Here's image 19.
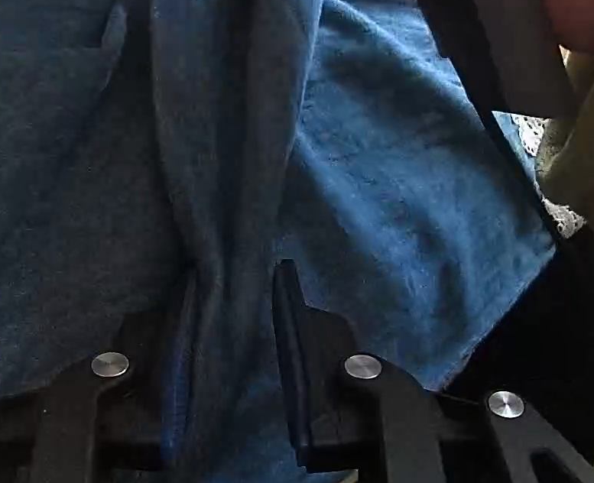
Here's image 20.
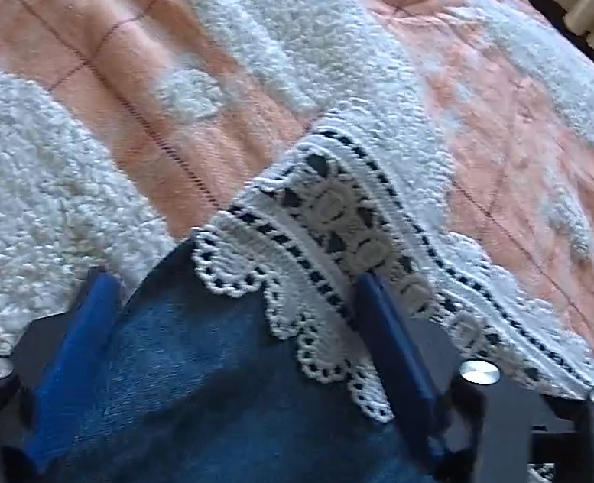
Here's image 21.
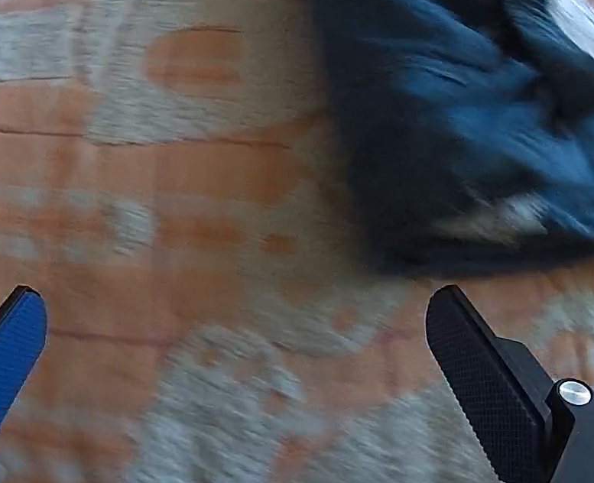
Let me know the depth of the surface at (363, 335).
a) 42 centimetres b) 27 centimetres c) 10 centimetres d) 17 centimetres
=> d
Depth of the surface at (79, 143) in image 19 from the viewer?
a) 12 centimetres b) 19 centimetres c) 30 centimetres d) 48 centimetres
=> a
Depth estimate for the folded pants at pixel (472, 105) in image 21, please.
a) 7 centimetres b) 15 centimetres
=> b
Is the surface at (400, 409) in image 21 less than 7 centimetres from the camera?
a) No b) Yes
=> a
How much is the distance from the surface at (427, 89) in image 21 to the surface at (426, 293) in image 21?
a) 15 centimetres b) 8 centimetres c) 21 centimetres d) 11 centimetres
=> b
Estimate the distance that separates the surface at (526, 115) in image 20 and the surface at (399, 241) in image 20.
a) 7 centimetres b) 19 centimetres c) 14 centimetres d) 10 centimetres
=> c
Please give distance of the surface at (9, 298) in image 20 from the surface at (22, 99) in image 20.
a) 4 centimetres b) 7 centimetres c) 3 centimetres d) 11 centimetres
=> b
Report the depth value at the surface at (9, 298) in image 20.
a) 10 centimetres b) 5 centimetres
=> a
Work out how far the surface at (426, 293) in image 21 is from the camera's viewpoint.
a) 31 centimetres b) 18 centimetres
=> b
